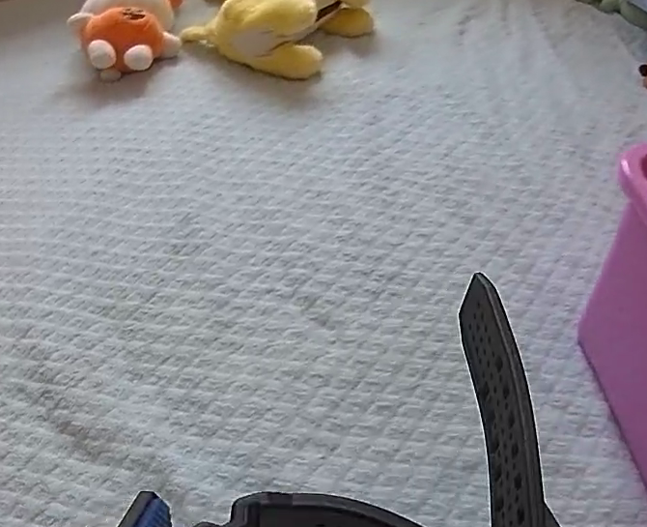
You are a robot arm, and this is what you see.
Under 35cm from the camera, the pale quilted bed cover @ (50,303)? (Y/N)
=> N
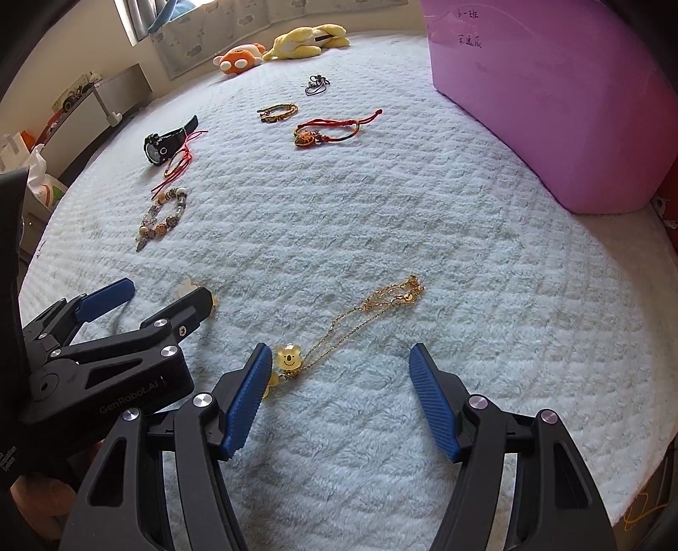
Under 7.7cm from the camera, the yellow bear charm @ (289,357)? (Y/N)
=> N
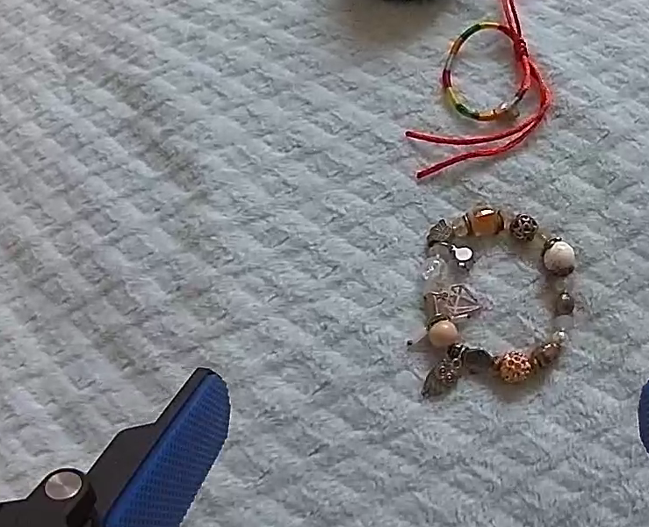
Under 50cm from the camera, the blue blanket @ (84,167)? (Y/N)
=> Y
